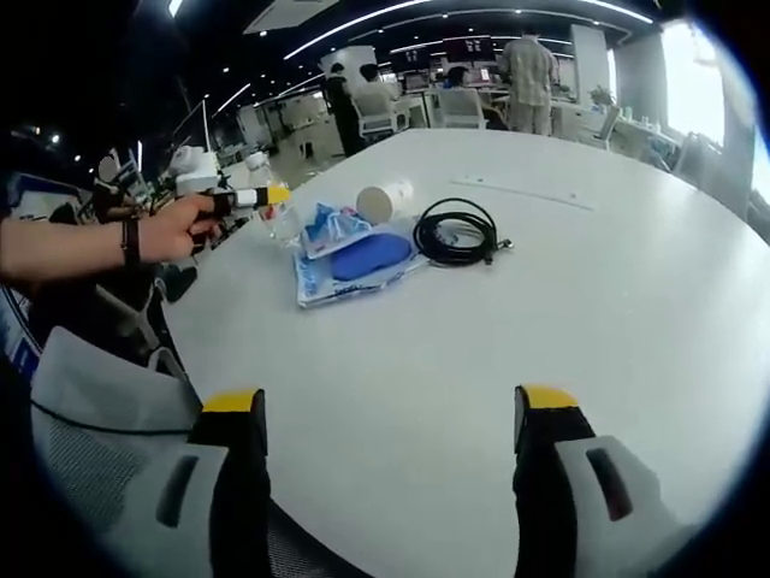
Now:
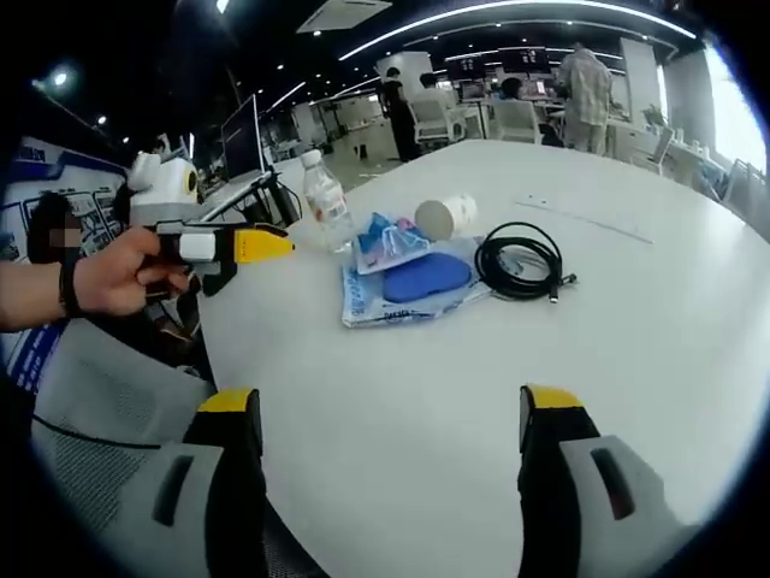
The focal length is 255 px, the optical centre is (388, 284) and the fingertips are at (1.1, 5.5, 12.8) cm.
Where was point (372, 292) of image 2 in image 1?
[322, 273]
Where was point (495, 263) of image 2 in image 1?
[432, 236]
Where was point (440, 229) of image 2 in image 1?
[381, 212]
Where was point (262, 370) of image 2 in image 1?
[230, 356]
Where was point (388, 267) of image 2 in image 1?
[334, 250]
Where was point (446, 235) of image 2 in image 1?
[386, 217]
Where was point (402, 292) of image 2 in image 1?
[349, 270]
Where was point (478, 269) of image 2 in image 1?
[416, 243]
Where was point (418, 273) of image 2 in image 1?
[363, 252]
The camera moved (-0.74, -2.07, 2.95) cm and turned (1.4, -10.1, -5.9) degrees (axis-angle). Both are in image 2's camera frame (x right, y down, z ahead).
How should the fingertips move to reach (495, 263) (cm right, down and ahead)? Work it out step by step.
In image 1: (432, 236)
Lens distortion: small
Corrected for the turn = (432, 236) rotated by (-1.4, 10.1, 5.9) degrees = (485, 248)
Parallax in y = 248 - 263 = -15 px
Pixels from centre = 248 - 284 = -36 px
Depth = (focal length * move down - pixels from centre * move ahead) / parallax = (255 * (-2.07) - (-36) * 2.95) / (-15) = (-527.85 - (-106.2)) / (-15) = -421.65 / (-15) = 28.1 cm
Right of the camera ≈ 12.5 cm
Down from the camera ≈ -2.5 cm
From the fingertips = (right, down, depth) - fingertips = (12.5, -2.5, 28.1) - (1.1, 5.5, 12.8) = (11.4, -8.0, 15.3) cm
Between the fingers? no
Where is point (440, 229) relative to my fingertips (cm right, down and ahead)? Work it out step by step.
In image 1: (381, 212)
Lens distortion: small
Corrected for the turn = (381, 212) rotated by (-1.4, 10.1, 5.9) degrees = (433, 220)
Parallax in y = 220 - 229 = -9 px, too small to triangulate
Estimated depth ≈ 34.8 cm
Right of the camera ≈ 7.3 cm
Down from the camera ≈ -7.7 cm
From the fingertips = (right, down, depth) - fingertips = (7.3, -7.7, 34.8) - (1.1, 5.5, 12.8) = (6.2, -13.2, 22.0) cm
Between the fingers? no
